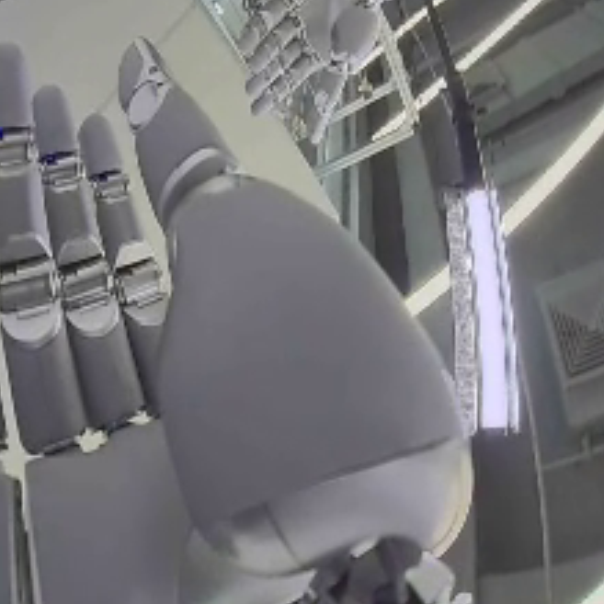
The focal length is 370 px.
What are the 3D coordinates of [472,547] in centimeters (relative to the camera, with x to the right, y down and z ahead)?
(79.1, 90.3, 155.2)

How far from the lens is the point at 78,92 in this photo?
0.848 meters

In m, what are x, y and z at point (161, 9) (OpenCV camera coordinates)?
(-0.446, -0.768, 0.994)

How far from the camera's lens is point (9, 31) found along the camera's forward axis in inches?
26.36

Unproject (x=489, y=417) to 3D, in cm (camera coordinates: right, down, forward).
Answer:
(31.7, 16.5, 60.4)

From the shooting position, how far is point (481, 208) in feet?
2.226

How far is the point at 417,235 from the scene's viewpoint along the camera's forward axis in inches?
102.83

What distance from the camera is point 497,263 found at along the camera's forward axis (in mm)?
649

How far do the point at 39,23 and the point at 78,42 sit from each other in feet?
0.424

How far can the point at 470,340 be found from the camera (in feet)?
2.131

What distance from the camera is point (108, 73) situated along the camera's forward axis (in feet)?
2.959

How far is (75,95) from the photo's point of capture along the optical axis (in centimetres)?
84.4

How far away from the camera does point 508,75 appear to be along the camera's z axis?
10.593 ft
